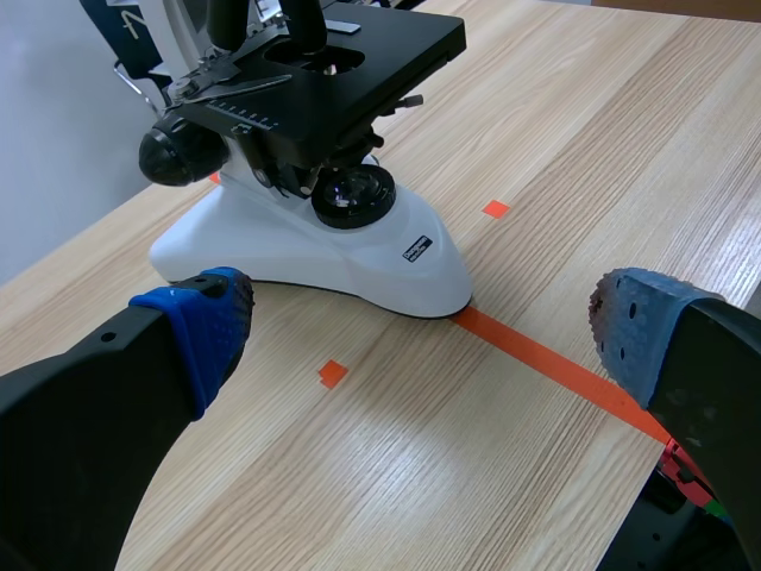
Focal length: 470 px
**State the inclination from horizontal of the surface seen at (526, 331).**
about 0°

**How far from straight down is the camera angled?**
about 41°

